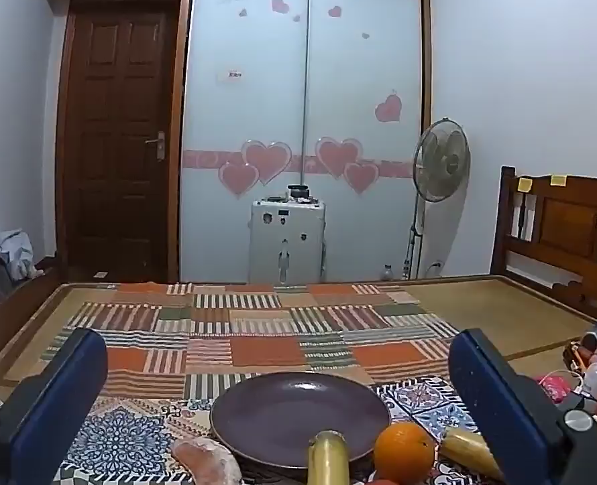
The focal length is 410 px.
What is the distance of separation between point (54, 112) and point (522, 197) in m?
2.962

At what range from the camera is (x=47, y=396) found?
7.9cm

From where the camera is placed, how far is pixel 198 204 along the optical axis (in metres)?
2.280

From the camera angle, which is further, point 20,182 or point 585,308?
point 20,182

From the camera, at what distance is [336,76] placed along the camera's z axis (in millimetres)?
2296

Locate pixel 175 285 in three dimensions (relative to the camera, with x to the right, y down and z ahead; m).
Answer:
(-0.452, 0.163, 1.473)

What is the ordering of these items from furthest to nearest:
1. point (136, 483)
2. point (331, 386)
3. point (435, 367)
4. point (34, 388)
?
point (435, 367), point (331, 386), point (136, 483), point (34, 388)

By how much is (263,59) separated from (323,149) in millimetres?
631

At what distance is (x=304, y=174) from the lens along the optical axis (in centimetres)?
237.0

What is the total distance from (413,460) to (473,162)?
2036mm

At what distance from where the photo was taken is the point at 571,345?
964mm

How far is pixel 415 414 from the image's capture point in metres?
0.464

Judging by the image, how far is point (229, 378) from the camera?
876 mm

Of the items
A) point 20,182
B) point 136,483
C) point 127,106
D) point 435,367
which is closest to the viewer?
point 136,483

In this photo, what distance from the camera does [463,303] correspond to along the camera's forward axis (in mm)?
1449

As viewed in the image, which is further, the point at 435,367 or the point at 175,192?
the point at 175,192

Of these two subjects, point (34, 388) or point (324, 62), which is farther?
point (324, 62)

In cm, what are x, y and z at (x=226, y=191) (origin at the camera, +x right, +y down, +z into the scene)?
(-40.8, -28.9, 230.0)

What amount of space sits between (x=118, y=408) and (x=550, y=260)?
1.638 meters

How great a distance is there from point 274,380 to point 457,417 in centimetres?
23.7

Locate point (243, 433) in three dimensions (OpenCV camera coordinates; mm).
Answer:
(-57, 205, 405)

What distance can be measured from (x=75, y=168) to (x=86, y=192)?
19.3 centimetres

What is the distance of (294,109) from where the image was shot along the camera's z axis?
7.510ft
